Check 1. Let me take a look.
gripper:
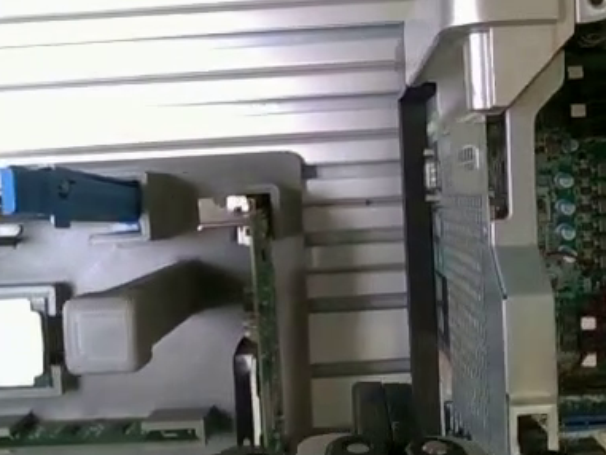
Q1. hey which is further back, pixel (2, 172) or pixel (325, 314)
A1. Pixel (325, 314).

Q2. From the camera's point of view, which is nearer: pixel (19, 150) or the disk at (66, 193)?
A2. The disk at (66, 193).

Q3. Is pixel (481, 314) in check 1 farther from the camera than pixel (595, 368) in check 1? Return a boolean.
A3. False

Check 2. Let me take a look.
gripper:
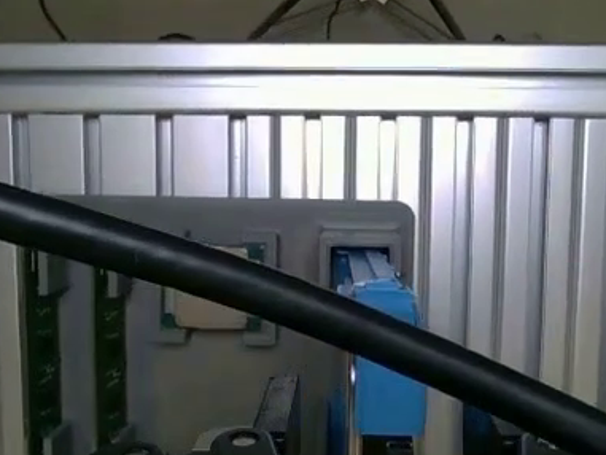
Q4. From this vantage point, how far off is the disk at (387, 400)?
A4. 6.9 in.

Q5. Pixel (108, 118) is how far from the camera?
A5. 13.4 in.

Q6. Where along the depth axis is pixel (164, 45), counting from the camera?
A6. 13.1 in.

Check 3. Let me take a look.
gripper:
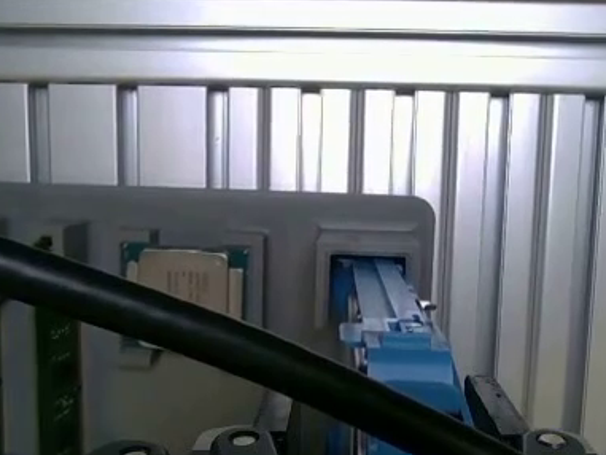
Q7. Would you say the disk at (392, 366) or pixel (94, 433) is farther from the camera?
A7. Pixel (94, 433).

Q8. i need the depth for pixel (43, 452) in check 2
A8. 12.9 in.

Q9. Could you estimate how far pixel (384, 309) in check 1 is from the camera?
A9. 14.6 in.

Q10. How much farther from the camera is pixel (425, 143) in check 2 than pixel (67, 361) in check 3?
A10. 2.1 in.

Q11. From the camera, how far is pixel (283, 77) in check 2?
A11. 13.1 in.

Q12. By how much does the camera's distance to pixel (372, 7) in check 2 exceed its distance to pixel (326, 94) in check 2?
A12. 30.5 in.

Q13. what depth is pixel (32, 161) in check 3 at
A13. 11.0 in.

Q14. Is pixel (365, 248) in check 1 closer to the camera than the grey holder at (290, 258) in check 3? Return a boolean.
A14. False

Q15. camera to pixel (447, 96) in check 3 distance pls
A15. 10.4 in.

